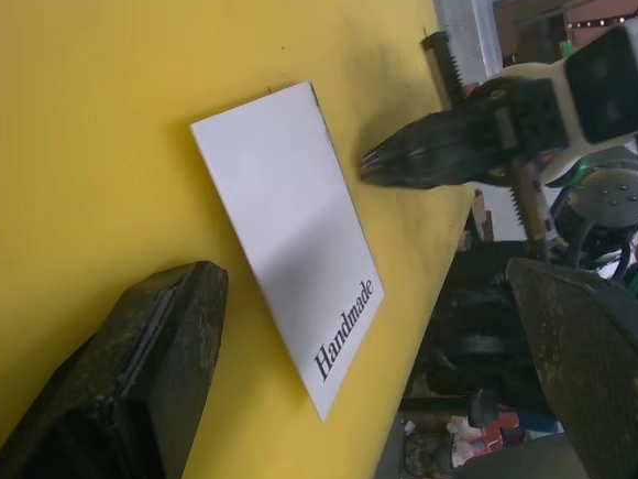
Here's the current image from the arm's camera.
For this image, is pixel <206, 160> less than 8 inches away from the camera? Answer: Yes.
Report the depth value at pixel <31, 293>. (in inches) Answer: 2.7
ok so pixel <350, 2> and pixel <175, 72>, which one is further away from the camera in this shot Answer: pixel <350, 2>
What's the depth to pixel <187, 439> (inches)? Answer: 2.9
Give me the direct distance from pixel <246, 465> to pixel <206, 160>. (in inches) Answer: 2.7
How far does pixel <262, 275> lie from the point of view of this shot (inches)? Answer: 4.1
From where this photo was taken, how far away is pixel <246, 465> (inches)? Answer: 3.8
